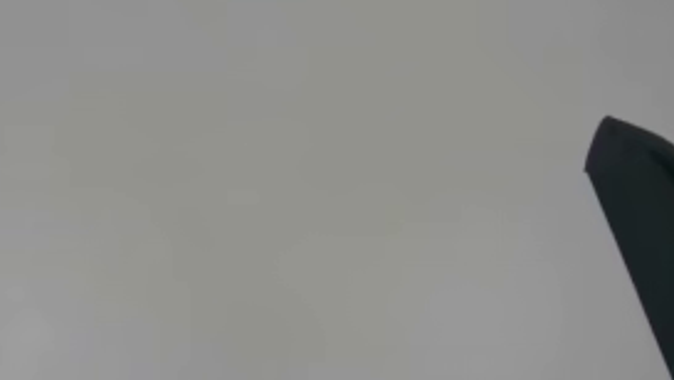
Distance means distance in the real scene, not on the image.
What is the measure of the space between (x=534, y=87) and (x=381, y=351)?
0.548ft

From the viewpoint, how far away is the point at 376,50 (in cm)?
39.5

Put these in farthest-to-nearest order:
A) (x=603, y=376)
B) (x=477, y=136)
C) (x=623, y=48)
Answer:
(x=623, y=48)
(x=477, y=136)
(x=603, y=376)

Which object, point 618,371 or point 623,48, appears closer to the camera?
point 618,371

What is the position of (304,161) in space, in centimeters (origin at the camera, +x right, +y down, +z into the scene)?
(-1.4, -1.2, 33.3)

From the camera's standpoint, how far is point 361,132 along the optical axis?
35.1 cm

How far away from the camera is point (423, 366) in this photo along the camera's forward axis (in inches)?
10.63

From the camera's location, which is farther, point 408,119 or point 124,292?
point 408,119

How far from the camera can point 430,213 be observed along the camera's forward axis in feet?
1.045

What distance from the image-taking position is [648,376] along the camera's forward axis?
0.277 metres

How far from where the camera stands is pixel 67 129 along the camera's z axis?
33.5 cm

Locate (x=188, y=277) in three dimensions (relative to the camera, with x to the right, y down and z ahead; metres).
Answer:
(-0.054, 0.032, 0.285)

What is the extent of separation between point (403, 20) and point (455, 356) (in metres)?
0.200

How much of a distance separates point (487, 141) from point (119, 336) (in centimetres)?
17.7

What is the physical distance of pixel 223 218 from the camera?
0.307 metres

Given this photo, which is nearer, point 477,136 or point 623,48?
point 477,136

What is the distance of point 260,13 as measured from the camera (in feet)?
1.343

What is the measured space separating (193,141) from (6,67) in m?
0.107

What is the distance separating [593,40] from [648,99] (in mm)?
47

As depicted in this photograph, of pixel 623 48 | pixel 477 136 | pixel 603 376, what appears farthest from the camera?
pixel 623 48

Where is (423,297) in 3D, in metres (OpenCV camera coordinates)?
(0.029, 0.038, 0.289)

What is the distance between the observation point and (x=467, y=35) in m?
0.409

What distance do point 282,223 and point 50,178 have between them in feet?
0.318
